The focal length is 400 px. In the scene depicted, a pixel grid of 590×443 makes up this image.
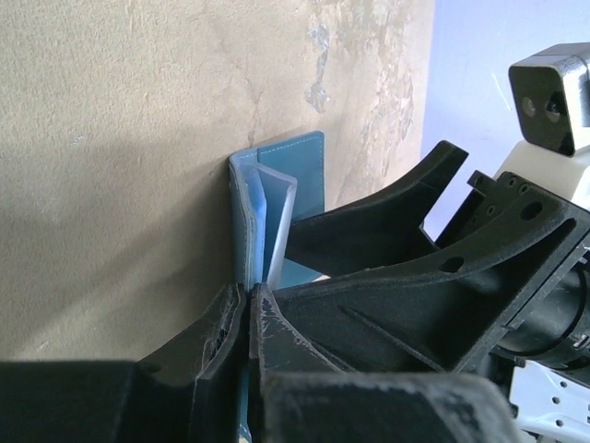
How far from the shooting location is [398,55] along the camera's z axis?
423 mm

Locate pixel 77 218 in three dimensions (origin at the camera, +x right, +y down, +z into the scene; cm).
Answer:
(-7.5, -0.1, 13.1)

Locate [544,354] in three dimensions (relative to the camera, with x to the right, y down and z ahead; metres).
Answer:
(0.119, 0.064, 0.195)

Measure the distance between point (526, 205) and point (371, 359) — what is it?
0.281 feet

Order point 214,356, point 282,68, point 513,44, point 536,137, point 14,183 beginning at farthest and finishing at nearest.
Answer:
point 513,44
point 282,68
point 536,137
point 14,183
point 214,356

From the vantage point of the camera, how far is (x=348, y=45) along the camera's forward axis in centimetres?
30.6

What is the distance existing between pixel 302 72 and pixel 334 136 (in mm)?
72

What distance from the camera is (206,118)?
0.180 metres

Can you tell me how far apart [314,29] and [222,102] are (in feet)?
0.342

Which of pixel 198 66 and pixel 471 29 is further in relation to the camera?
pixel 471 29

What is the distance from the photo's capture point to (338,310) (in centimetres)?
16.3

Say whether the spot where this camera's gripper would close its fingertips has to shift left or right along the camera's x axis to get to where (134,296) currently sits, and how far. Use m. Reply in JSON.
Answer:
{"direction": "left", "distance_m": 0.049}

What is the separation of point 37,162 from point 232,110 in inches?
3.95

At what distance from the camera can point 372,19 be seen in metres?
0.341

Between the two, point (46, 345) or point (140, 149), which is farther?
point (140, 149)

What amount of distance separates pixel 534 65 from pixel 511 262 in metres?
0.089

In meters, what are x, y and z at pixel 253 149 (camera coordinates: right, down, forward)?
(-0.023, -0.039, 0.214)

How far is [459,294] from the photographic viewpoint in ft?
0.528

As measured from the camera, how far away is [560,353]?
0.633 feet

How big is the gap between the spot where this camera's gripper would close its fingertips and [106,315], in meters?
0.057

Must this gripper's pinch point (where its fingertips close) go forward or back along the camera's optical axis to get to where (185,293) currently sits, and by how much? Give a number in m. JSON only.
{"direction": "forward", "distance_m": 0.042}

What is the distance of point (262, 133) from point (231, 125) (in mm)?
28

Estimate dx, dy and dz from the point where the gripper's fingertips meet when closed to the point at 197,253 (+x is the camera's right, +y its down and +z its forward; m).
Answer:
(-0.030, -0.011, 0.044)

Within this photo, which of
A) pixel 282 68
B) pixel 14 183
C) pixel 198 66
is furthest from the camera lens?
pixel 282 68

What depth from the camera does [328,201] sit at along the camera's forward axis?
327mm

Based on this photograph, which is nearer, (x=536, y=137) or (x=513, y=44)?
(x=536, y=137)

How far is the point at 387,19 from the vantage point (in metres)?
0.375
